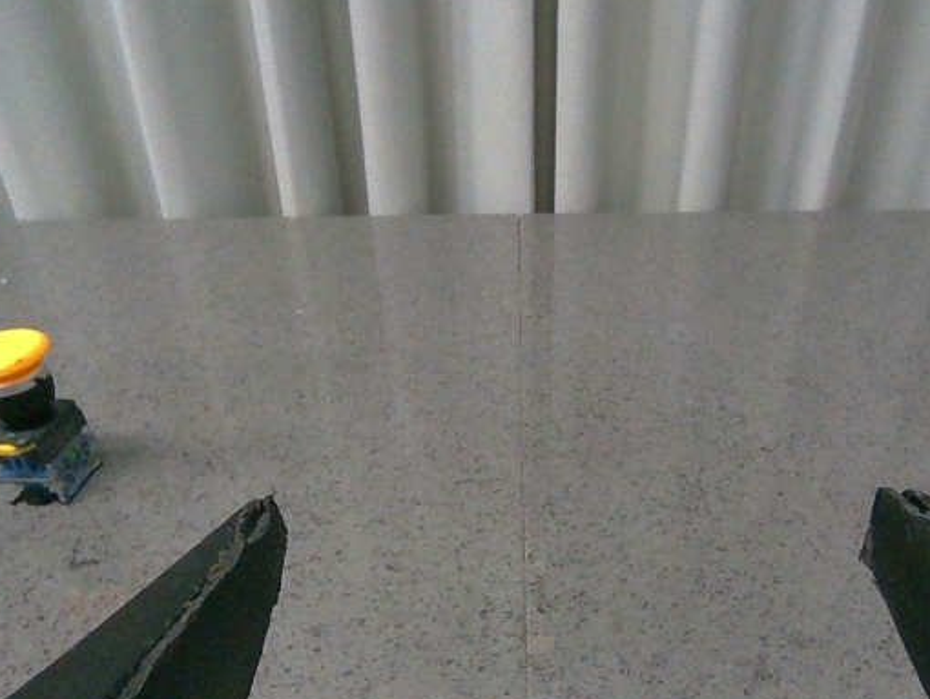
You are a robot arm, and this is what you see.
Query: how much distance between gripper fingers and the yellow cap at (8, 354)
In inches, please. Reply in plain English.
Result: About 11.7 inches straight-line.
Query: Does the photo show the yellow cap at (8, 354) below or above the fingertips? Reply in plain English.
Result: In the photo, the yellow cap at (8, 354) is above the fingertips.
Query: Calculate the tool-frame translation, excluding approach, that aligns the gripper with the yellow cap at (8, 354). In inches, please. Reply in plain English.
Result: Shift 8.5 inches left and 3.3 inches down.
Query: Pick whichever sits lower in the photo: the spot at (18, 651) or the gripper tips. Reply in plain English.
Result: The spot at (18, 651) is lower in the photo.
